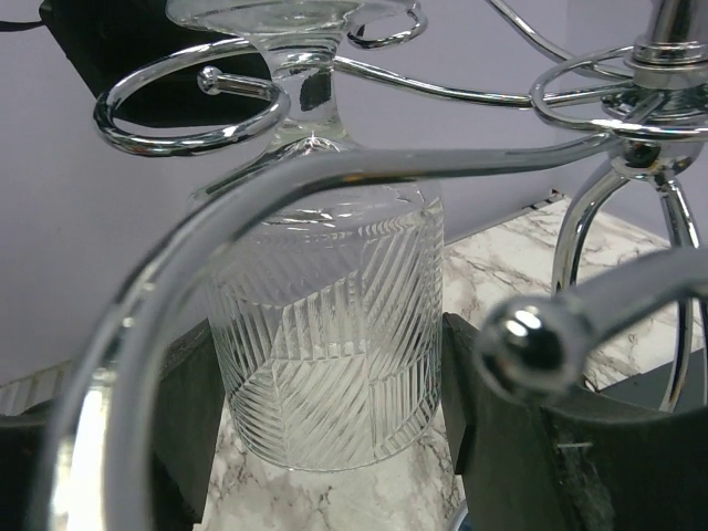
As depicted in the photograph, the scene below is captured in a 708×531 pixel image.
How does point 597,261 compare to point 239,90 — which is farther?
point 597,261

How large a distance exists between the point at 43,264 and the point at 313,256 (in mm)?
517

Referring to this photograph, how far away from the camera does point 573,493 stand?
6.3 cm

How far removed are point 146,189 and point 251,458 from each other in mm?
307

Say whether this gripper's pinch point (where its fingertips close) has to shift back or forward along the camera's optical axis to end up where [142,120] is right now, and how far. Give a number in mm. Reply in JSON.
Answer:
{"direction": "forward", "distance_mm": 25}

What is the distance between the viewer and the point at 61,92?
407 millimetres

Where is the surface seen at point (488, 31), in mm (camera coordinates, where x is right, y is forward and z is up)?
(166, 543, 300)

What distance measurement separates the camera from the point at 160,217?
0.50 m

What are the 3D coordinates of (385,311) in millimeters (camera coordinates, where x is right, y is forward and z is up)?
(6, 99, -10)

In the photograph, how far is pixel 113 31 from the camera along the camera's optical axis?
14.8 centimetres

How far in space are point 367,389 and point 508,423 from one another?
0.03 metres

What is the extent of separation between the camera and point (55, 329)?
52.1 centimetres

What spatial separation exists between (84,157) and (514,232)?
0.53 m

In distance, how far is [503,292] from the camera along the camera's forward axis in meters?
0.52

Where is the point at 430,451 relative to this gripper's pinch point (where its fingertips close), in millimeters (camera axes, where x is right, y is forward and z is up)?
(69, 224, -139)

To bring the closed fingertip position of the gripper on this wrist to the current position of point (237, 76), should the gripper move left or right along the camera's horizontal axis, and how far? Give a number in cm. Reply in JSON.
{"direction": "left", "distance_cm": 3.8}

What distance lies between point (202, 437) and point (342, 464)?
0.126 ft

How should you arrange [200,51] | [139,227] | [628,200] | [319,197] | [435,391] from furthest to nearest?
[628,200], [139,227], [200,51], [435,391], [319,197]

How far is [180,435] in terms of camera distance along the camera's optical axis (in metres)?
0.10

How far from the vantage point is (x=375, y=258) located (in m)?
0.09

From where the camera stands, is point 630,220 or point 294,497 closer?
point 294,497

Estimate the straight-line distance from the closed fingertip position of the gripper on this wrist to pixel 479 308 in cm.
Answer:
38.5

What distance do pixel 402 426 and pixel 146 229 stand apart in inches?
18.63

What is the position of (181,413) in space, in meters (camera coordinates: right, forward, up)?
(-0.042, 0.103, -0.035)

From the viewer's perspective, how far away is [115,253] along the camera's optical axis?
501mm

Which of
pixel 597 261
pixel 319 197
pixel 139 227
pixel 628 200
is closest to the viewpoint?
pixel 319 197

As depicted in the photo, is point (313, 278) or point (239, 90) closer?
point (313, 278)
